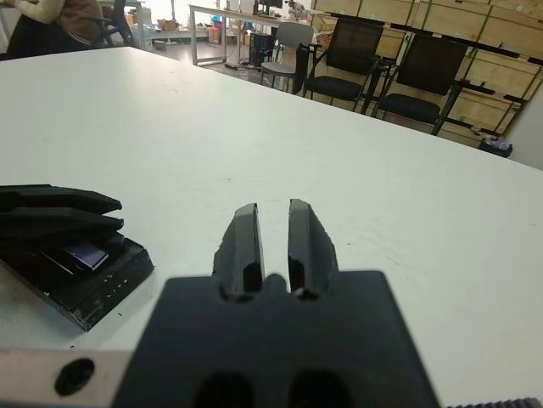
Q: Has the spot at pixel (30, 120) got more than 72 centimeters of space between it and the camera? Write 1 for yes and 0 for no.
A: 0
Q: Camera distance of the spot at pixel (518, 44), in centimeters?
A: 147.3 centimeters
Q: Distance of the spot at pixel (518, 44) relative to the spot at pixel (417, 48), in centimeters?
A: 59.0 centimeters
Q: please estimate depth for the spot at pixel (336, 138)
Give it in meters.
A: 0.434 meters
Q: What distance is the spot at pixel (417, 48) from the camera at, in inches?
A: 66.8 inches
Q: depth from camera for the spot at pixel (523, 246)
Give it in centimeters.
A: 27.6 centimeters
